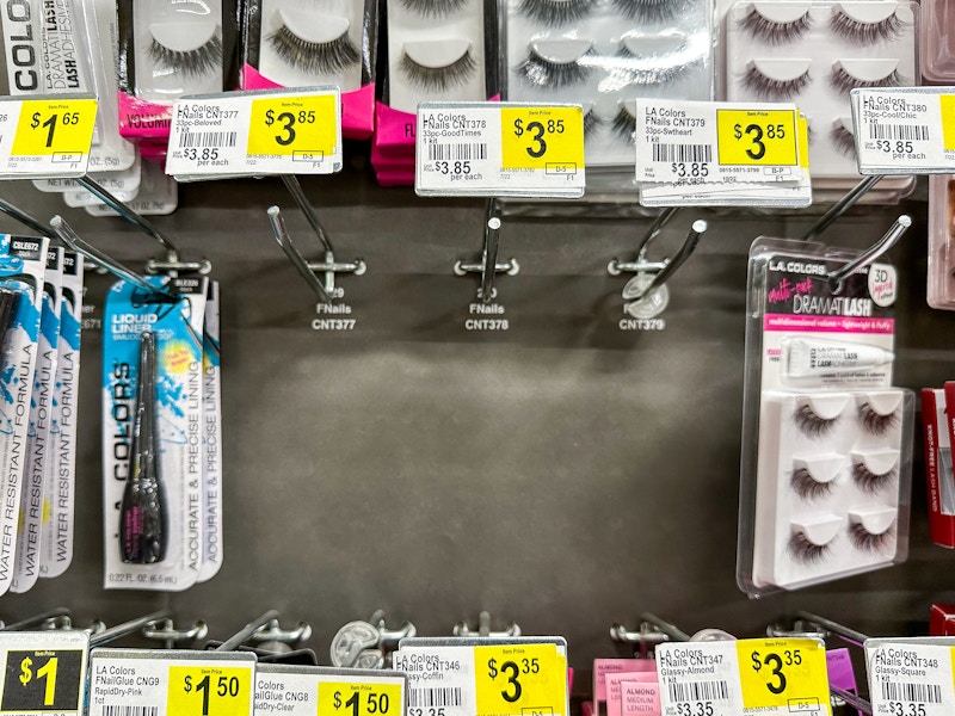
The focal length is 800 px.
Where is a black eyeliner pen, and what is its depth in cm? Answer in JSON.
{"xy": [143, 471], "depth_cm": 36.6}
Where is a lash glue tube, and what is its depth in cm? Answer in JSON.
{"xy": [829, 357], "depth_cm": 37.3}
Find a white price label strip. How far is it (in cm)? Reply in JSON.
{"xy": [256, 134], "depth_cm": 28.1}
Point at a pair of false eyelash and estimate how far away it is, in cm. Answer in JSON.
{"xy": [835, 24], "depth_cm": 37.2}
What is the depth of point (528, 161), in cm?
28.0
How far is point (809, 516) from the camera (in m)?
0.368
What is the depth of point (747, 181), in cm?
28.6
